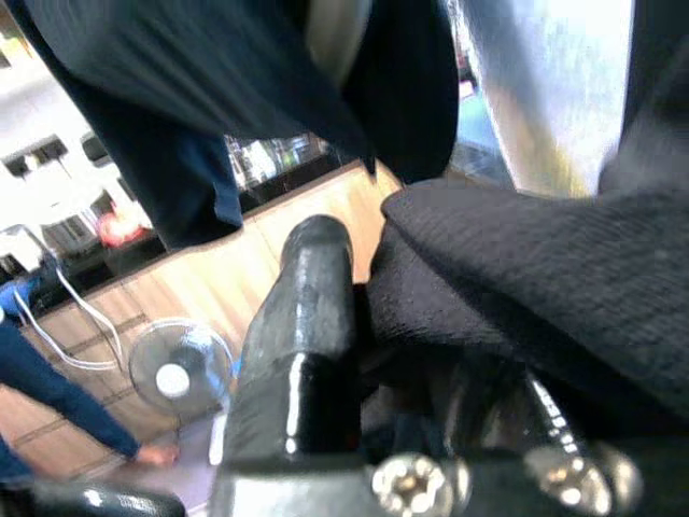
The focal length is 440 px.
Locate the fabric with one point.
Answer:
(526, 269)

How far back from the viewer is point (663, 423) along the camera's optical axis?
0.214ft

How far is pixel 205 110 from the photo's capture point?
0.387m

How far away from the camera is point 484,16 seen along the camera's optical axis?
0.259 meters

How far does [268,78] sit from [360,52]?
0.257 ft

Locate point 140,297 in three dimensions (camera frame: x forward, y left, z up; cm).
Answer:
(142.1, 67.0, -15.4)

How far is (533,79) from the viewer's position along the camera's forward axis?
22.6cm

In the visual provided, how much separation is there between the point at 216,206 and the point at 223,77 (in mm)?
225

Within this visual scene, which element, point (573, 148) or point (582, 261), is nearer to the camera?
point (582, 261)

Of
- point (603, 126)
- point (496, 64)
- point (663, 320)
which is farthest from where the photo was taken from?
point (496, 64)

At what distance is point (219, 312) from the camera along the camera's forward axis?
1471mm

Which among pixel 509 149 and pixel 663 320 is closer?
pixel 663 320

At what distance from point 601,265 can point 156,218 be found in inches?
19.52

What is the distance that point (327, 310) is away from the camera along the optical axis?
0.062 meters

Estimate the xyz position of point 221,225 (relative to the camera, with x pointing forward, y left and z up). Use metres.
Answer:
(0.526, 0.149, 0.031)

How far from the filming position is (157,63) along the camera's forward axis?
0.352 meters

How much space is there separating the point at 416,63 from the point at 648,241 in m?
0.263

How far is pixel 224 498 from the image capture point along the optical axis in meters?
0.052
